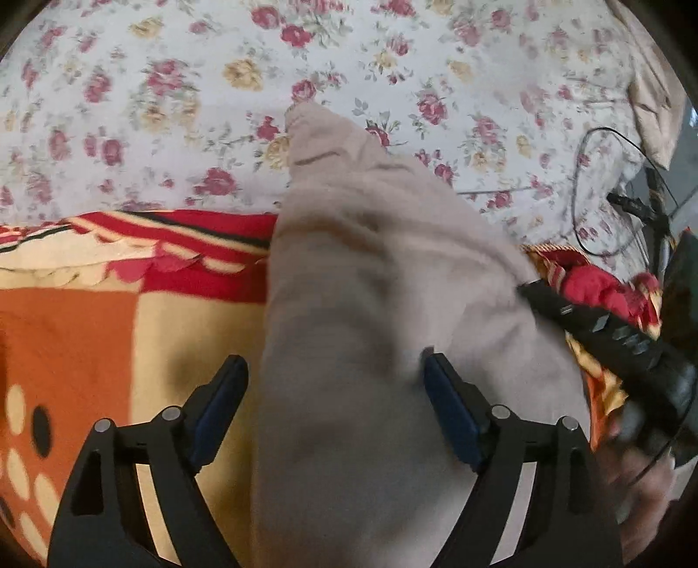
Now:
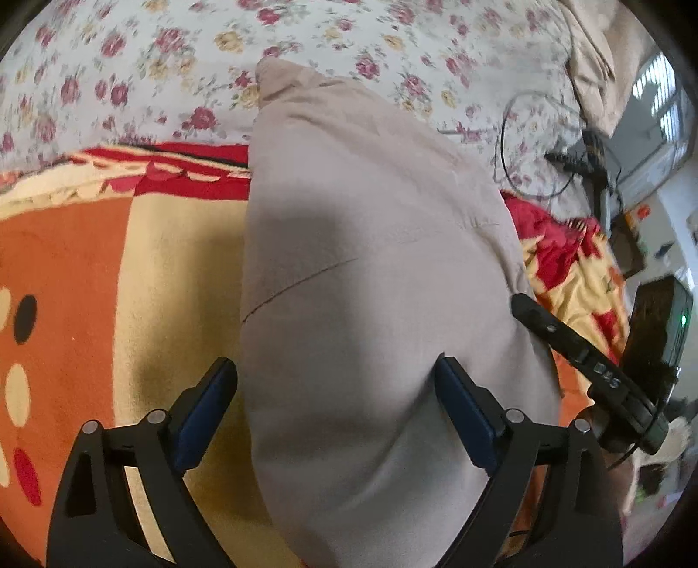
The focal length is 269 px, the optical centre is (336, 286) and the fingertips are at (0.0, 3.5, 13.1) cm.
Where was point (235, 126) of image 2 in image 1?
[262, 191]
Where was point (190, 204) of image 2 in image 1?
[209, 309]
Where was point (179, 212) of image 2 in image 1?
[194, 324]
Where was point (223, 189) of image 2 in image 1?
[249, 285]
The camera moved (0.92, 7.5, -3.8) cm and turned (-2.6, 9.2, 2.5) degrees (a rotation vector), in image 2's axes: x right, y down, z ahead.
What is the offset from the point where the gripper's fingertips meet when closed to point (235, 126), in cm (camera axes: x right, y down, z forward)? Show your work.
In image 1: (262, 191)
Lens distortion: too large to triangulate
Estimated depth ≈ 20.4 cm
Right of the camera ≈ -9.3 cm
Down from the camera ≈ -14.9 cm
From the fingertips = (right, down, depth) - fingertips = (-9.3, -14.9, 20.4) - (0.0, 3.5, 13.1) = (-9.3, -18.4, 7.3) cm
If I closed now, would that point be between the fingertips? no
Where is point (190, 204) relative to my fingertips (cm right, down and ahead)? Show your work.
In image 1: (209, 309)
Lens distortion: too large to triangulate
Estimated depth ≈ 17.6 cm
Right of the camera ≈ -11.1 cm
Down from the camera ≈ -6.2 cm
From the fingertips = (right, down, depth) - fingertips = (-11.1, -6.2, 17.6) - (0.0, 3.5, 13.1) = (-11.1, -9.7, 4.5) cm
If I closed now, would that point be between the fingertips? no
